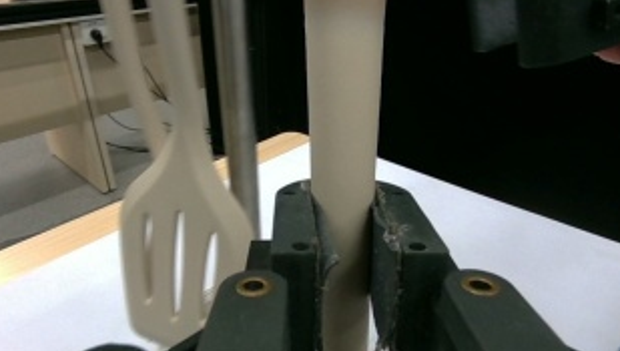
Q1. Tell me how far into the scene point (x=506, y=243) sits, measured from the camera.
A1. Approximately 45.1 centimetres.

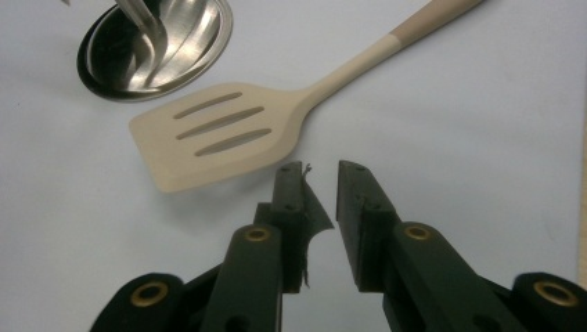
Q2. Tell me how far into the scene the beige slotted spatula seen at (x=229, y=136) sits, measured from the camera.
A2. Approximately 18.7 centimetres.

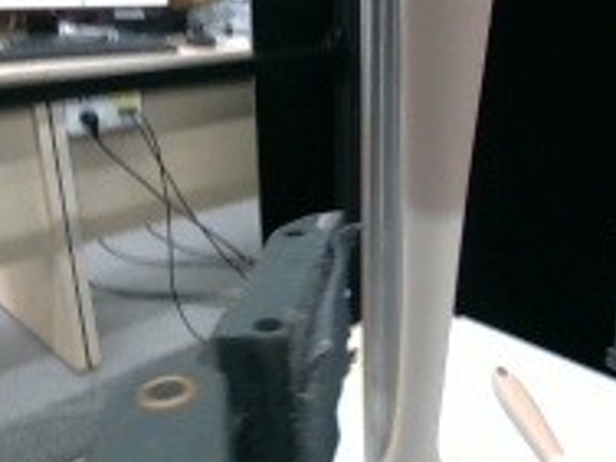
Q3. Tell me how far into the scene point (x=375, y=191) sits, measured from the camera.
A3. Approximately 20.3 centimetres.

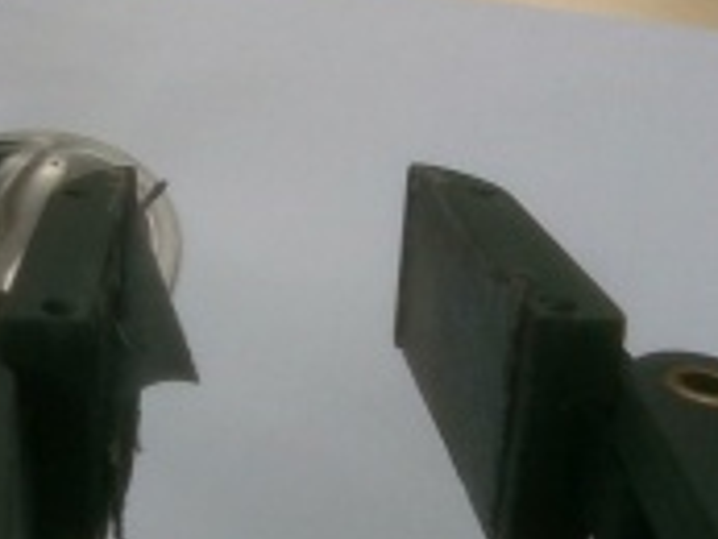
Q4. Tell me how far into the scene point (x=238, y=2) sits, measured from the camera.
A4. Approximately 42.4 centimetres.

